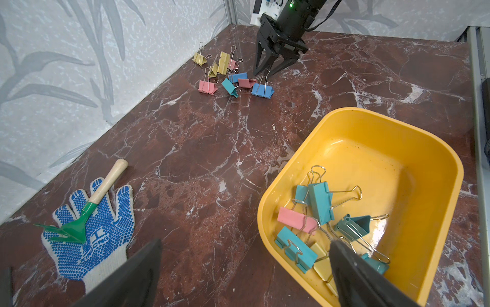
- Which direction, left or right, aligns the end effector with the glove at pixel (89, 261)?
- Left
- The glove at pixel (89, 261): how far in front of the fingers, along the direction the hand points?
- 4.2 inches
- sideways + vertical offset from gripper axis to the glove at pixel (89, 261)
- 9.5 inches to the left and 7.0 inches down
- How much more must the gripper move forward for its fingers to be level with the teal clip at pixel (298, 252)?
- 3.0 inches
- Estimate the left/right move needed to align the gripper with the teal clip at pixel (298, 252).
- 2.7 inches to the right
